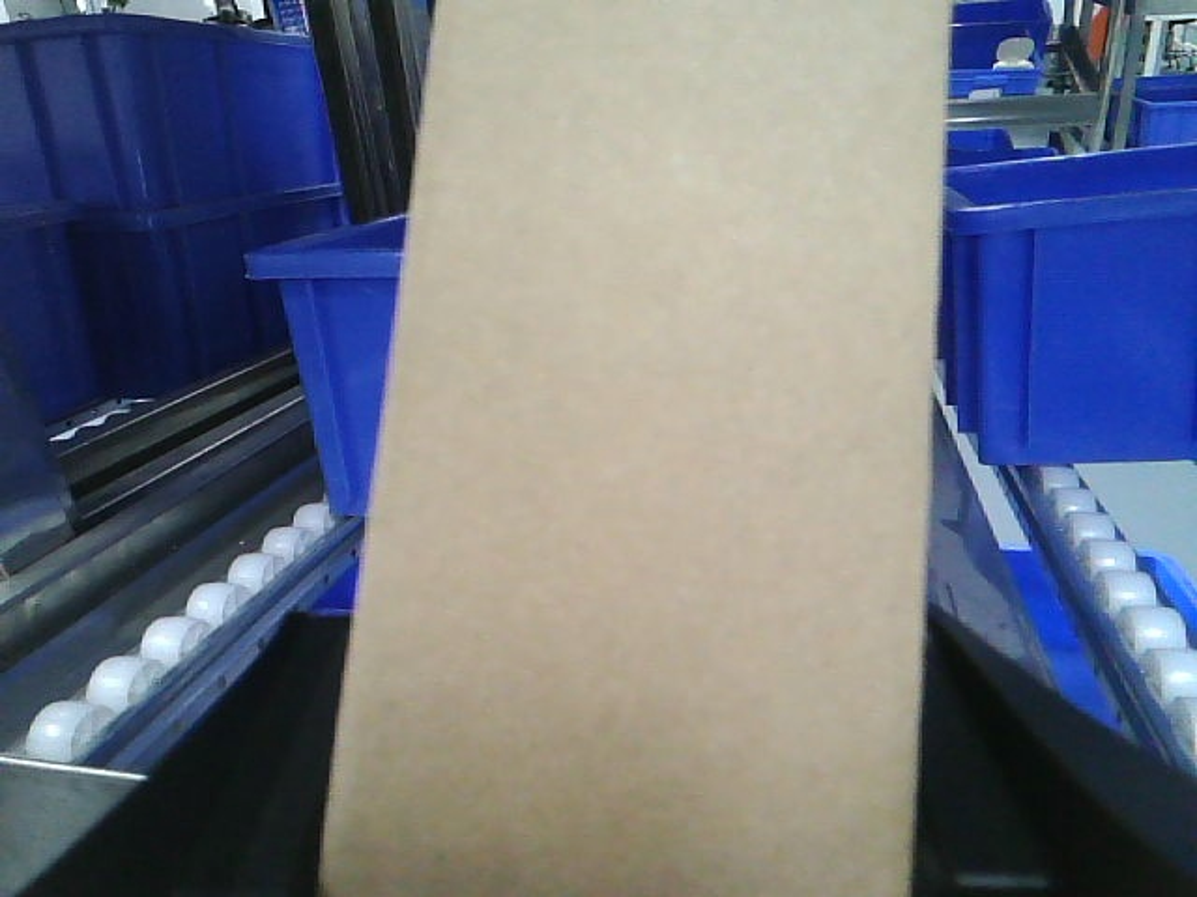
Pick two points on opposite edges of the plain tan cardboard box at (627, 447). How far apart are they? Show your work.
Physical span ≈ 4.8 cm
Edge pixels: (383, 437), (925, 460)
Apparent span = √((925 - 383)² + (460 - 437)²) = 542 px
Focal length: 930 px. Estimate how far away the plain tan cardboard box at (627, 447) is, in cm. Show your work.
Distance = focal length × physical span / apparent span = 930 × 4.8 / 542 = 8.2 cm
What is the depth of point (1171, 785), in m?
0.073
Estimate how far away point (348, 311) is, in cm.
54.8
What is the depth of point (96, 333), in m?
0.835
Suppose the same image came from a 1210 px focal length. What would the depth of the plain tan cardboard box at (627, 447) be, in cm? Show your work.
Distance = focal length × physical span / apparent span = 1210 × 4.8 / 542 = 10.7 cm
